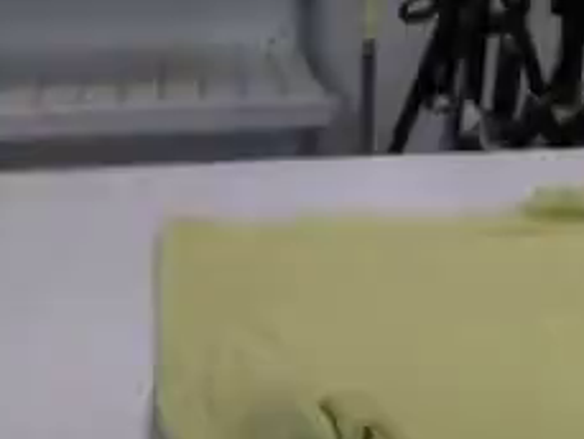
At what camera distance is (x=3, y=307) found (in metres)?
0.487

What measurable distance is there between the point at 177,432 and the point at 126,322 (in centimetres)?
12.5

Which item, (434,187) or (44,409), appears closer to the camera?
(44,409)

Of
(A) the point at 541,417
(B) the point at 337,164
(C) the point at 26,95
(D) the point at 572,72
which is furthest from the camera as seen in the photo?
(D) the point at 572,72

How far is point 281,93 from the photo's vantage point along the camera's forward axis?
4.021 feet

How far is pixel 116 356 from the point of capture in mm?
437

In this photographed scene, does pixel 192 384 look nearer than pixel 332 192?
Yes

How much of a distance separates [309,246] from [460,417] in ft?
0.708

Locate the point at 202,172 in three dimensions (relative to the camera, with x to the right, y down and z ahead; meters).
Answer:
(-0.075, -0.039, 0.717)

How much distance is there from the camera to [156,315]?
0.468 m

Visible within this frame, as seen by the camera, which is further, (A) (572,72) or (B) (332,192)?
(A) (572,72)

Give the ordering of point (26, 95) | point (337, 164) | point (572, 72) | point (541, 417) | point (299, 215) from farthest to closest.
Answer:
1. point (572, 72)
2. point (26, 95)
3. point (337, 164)
4. point (299, 215)
5. point (541, 417)

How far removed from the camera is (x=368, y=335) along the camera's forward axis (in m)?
0.447

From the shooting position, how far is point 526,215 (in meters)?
0.618

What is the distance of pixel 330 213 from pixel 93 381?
0.856 ft

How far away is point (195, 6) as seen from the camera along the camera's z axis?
1488 mm

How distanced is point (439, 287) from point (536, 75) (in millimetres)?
978

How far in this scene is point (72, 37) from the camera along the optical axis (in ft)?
4.828

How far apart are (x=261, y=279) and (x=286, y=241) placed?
0.207 feet

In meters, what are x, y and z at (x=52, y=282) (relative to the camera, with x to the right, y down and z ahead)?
(-0.148, 0.039, 0.520)

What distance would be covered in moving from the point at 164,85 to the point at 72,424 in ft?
3.086

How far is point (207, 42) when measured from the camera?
151.1 cm

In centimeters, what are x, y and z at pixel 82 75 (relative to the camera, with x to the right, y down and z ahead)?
(-32.1, -21.9, 130.9)
